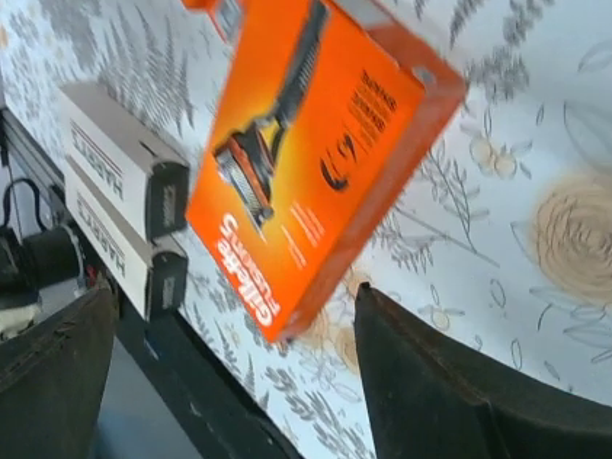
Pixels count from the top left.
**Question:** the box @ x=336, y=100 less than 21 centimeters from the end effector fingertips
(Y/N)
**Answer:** Y.

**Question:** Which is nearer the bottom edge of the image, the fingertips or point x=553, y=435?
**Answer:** Point x=553, y=435.

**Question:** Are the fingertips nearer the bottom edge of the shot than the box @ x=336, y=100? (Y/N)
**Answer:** Y.

